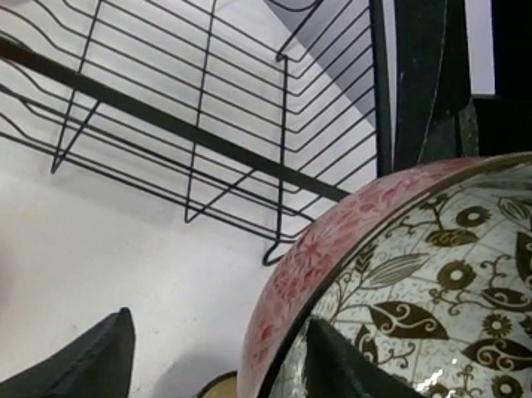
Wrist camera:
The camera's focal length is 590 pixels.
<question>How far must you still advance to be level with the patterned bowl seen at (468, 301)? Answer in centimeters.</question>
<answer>2.2 cm</answer>
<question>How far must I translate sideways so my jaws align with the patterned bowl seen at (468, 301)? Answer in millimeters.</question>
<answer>74 mm right</answer>
